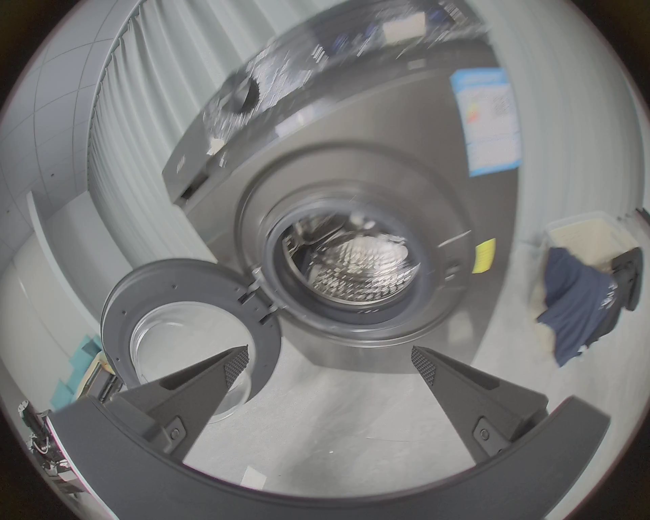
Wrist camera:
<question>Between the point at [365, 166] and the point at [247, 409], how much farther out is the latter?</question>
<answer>41.7 cm</answer>
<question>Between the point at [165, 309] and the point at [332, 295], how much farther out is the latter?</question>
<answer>22.9 cm</answer>
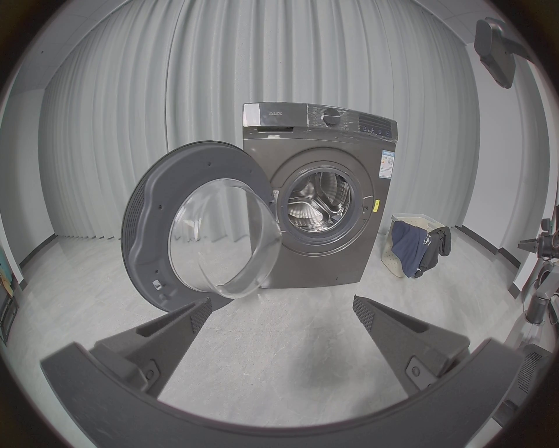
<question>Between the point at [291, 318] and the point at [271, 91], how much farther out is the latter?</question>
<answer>15.7 cm</answer>
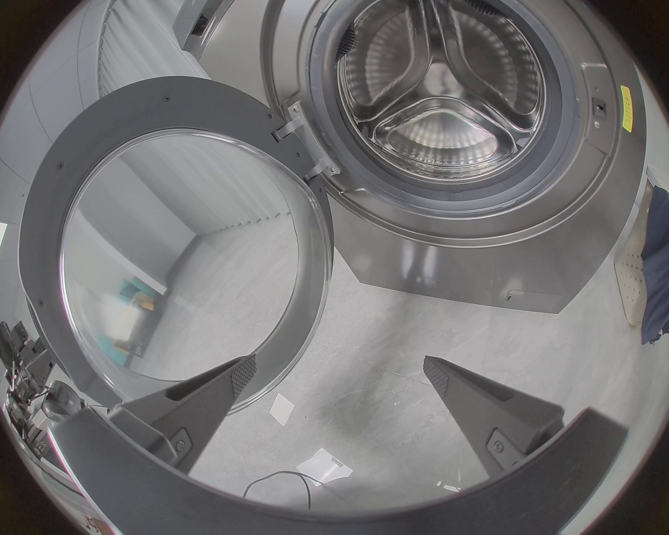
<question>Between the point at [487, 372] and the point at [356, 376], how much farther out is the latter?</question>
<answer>15.2 cm</answer>
